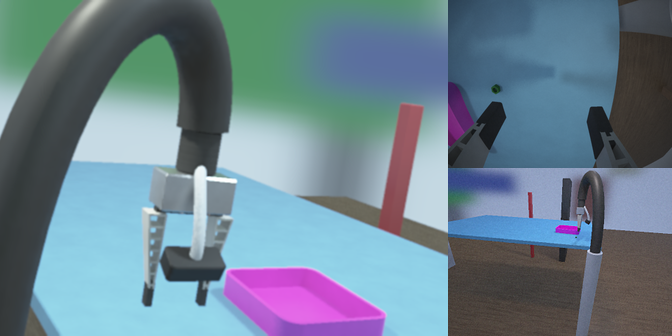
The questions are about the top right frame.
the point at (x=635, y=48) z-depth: 92.8 centimetres
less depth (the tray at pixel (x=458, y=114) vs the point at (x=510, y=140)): the tray at pixel (x=458, y=114)
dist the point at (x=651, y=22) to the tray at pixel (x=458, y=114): 41.6 centimetres
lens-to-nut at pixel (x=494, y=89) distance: 15.6 centimetres
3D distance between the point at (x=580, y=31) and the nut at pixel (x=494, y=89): 15.1 centimetres
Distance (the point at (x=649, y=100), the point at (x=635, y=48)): 83.0 centimetres
